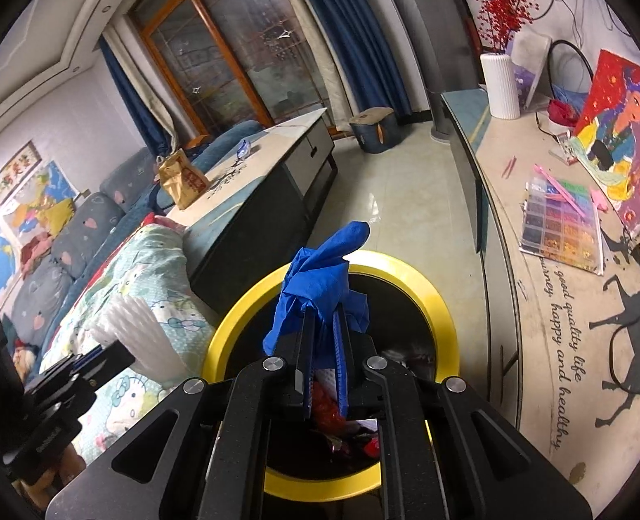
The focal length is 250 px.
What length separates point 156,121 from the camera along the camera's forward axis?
2.023 m

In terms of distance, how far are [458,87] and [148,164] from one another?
3265 mm

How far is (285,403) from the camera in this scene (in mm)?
67

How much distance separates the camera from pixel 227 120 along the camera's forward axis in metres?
2.341

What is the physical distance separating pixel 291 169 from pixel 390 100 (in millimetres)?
1063

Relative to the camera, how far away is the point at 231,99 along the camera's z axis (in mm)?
2113

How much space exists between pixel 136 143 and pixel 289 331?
3.870m

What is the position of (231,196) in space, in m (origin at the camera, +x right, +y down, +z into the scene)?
(-0.320, -0.229, 0.865)

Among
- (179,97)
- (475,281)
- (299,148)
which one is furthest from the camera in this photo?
(179,97)

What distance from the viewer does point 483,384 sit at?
484 millimetres

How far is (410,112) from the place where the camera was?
61.68 inches

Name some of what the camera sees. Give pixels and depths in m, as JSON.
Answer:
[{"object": "blue glove", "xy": [323, 289], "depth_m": 0.114}]

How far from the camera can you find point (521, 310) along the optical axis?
0.224 meters

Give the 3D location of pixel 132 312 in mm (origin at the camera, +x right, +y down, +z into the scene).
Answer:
(-120, 34, 128)

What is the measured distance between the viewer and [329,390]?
0.348 meters

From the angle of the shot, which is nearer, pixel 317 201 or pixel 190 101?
pixel 317 201

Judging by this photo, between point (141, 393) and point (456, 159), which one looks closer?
point (141, 393)

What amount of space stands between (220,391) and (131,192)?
126.45 inches
